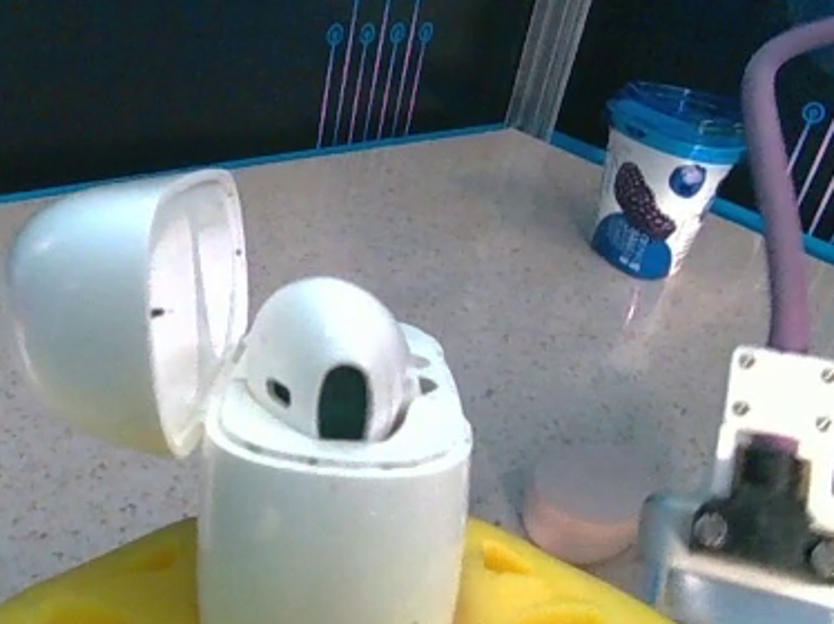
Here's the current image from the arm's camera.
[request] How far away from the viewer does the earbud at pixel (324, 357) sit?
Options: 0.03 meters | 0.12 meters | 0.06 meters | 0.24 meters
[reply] 0.06 meters
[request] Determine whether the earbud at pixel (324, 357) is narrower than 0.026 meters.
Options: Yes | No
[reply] Yes
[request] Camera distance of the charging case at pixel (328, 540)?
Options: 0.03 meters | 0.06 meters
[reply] 0.06 meters
